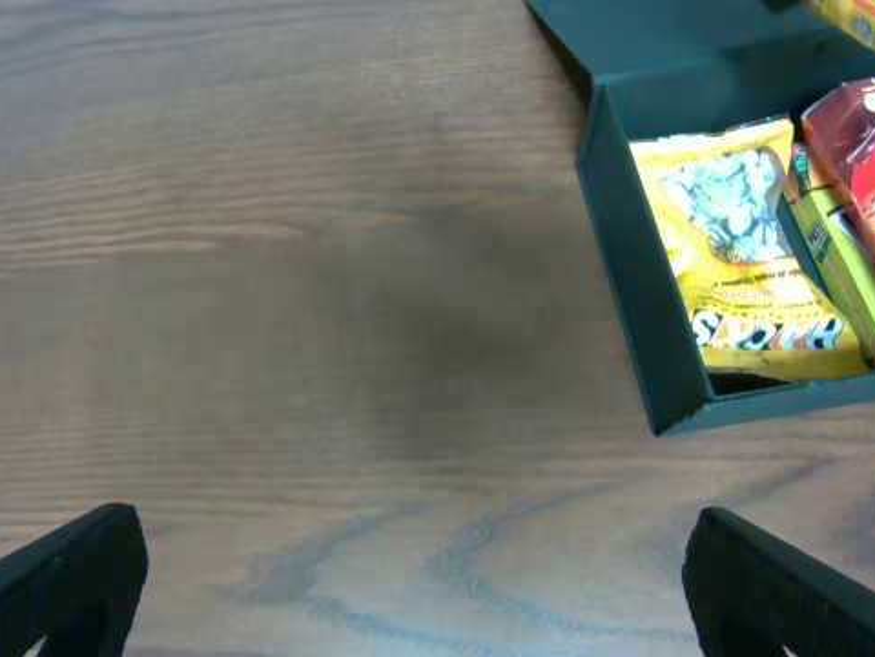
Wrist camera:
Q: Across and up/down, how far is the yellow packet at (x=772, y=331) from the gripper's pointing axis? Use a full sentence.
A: The gripper should go 188 mm to the right and 62 mm down.
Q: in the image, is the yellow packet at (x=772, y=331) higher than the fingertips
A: Yes.
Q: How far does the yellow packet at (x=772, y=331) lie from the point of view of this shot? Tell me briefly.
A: Depth: 304 mm.
